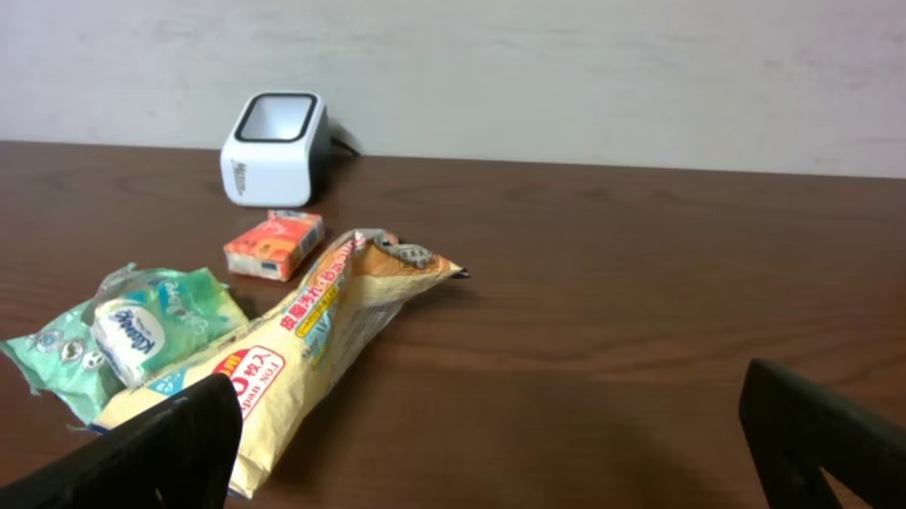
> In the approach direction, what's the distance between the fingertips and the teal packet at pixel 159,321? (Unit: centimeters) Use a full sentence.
Projected onto the approach axis, the distance from the fingertips to the teal packet at pixel 159,321 comes to 16.4 cm.
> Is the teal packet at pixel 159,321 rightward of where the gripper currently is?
no
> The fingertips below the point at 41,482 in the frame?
No.
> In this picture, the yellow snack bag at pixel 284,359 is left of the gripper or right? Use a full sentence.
With the gripper as reference, the yellow snack bag at pixel 284,359 sits to the left.
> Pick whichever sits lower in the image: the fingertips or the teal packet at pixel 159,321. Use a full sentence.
The fingertips are lower in the image.
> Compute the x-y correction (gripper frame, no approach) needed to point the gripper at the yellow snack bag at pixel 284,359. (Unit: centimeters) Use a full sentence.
The sideways and vertical offset from the gripper's axis to the yellow snack bag at pixel 284,359 is 9.4 cm to the left and 8.0 cm down.
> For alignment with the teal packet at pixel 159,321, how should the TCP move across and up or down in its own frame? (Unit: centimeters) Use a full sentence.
The sideways and vertical offset from the gripper's axis to the teal packet at pixel 159,321 is 18.8 cm to the left and 9.4 cm down.
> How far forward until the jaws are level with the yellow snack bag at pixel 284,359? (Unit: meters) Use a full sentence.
Along where the gripper points, the separation between its tips and the yellow snack bag at pixel 284,359 is 0.115 m.
